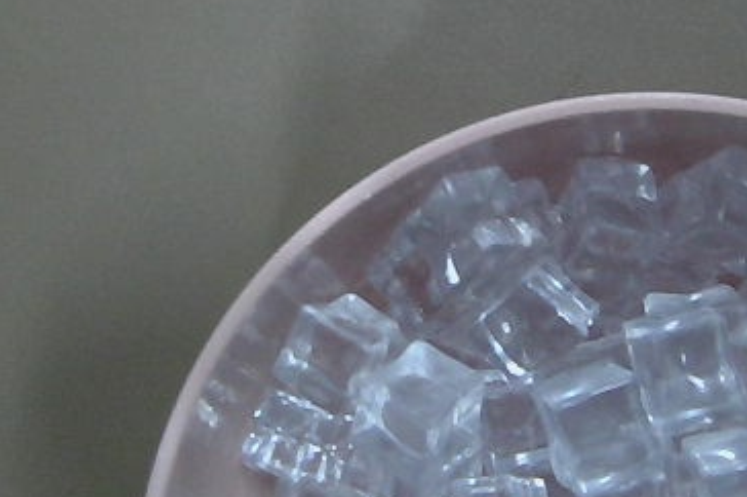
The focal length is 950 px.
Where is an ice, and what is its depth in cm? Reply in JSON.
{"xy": [690, 383], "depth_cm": 22.0}
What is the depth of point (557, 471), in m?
0.223
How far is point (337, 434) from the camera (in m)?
0.225
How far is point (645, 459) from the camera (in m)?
0.219
